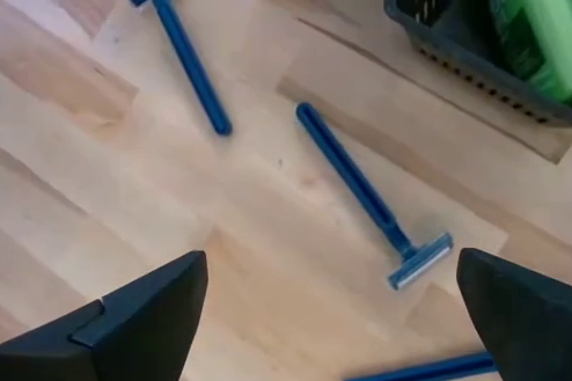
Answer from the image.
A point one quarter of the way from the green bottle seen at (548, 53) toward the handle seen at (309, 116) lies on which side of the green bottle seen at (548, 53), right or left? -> Left
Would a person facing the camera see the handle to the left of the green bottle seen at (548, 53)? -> No
